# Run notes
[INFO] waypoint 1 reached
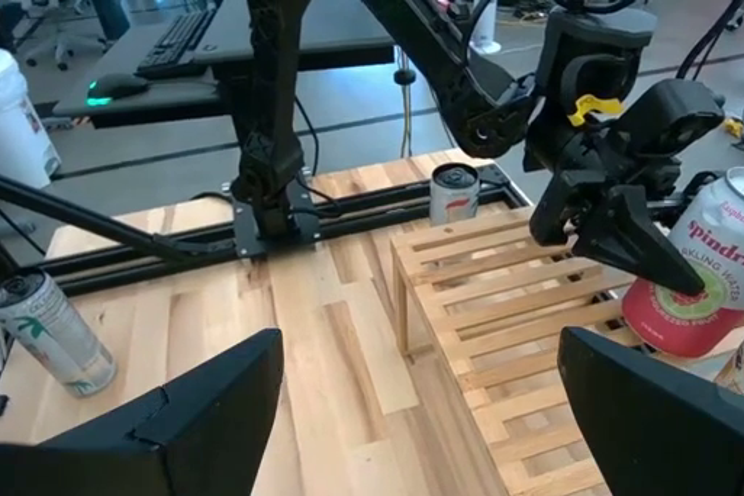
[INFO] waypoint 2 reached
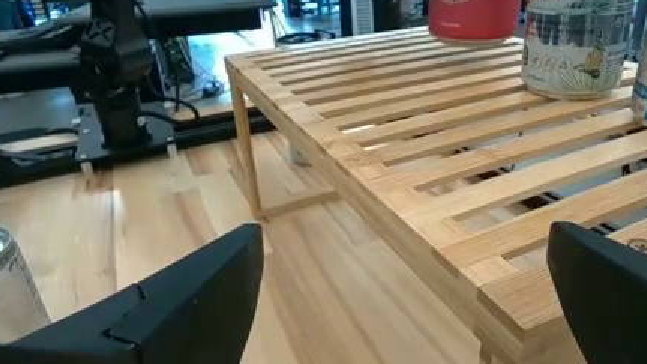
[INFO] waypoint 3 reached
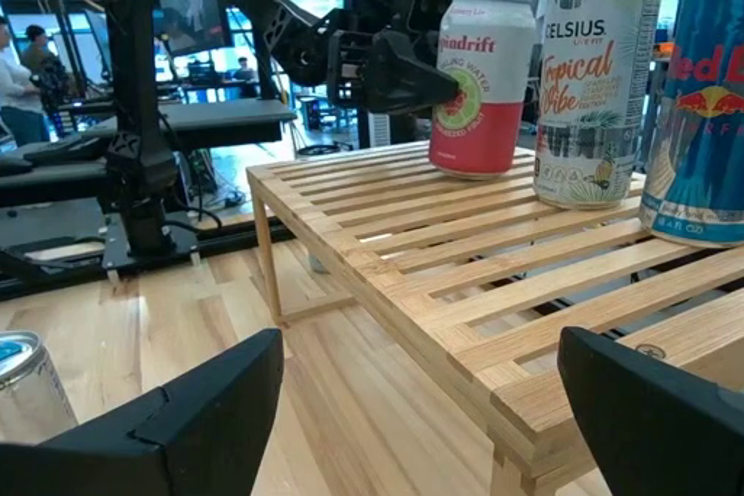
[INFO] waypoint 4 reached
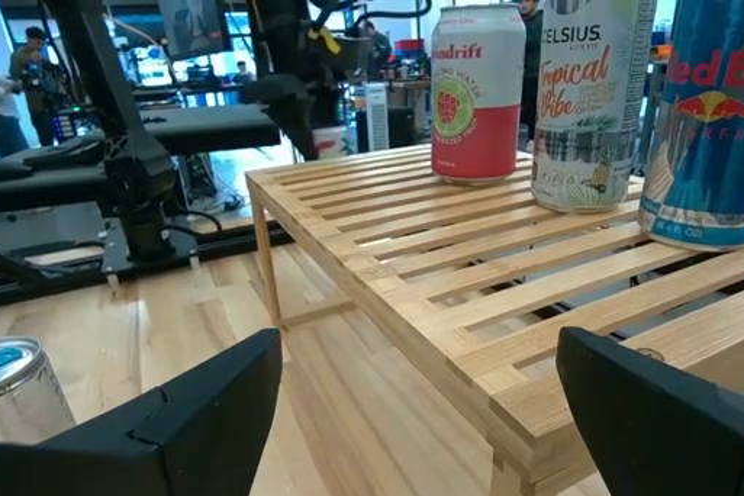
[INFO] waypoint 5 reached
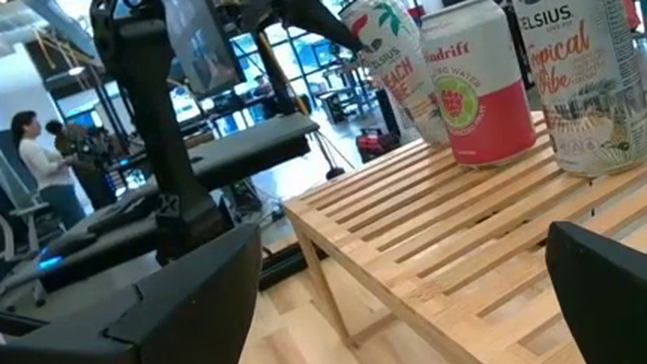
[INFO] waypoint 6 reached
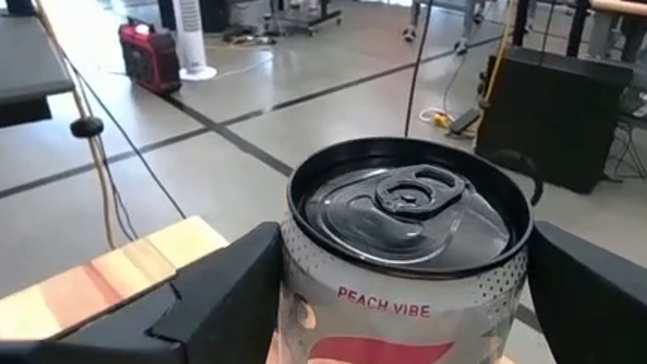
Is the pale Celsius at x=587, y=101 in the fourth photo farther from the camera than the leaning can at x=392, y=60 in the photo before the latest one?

no

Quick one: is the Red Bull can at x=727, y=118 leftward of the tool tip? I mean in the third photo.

no

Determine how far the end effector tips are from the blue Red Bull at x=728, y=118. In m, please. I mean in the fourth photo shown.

around 0.180 meters

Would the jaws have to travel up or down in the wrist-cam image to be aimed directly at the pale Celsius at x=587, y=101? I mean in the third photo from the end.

up

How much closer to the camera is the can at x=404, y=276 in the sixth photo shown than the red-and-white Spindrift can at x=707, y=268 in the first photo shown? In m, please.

0.186 meters

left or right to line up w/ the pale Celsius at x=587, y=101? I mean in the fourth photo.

right

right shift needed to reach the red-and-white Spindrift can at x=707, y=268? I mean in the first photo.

yes

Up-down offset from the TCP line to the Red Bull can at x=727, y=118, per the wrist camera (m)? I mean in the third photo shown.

up 0.045 meters

